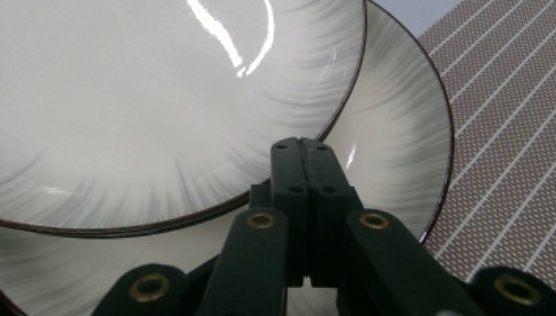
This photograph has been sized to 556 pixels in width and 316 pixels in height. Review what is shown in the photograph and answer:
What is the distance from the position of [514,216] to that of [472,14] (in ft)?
0.420

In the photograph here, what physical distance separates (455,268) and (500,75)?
0.361ft

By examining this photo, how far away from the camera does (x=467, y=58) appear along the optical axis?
18.6 cm

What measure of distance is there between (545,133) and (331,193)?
0.140 meters

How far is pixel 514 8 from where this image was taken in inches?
8.13

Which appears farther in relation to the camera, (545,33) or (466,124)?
(545,33)

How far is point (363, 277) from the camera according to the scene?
0.064m

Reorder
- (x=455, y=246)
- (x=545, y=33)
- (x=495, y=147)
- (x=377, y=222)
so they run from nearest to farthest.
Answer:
(x=377, y=222) < (x=455, y=246) < (x=495, y=147) < (x=545, y=33)

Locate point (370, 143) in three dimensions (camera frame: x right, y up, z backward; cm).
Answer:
(4.1, 0.7, -15.2)

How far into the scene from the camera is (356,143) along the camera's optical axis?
15.5 cm

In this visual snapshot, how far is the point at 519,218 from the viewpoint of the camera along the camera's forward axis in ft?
0.458

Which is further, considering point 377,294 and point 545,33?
point 545,33

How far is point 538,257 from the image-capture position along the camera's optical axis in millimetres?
132

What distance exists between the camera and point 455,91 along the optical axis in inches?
6.86

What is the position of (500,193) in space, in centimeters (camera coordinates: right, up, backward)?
(9.5, -1.5, -14.5)

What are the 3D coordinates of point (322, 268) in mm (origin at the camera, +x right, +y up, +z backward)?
(10, -26, -80)

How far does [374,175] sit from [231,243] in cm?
9.0

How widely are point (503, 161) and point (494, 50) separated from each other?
73 millimetres

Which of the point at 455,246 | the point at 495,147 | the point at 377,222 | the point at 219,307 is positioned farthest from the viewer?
the point at 495,147

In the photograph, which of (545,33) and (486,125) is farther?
(545,33)

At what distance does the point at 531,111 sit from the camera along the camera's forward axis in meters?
0.167

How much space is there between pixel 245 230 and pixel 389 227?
0.029 meters

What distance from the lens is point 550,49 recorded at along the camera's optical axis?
0.189 meters
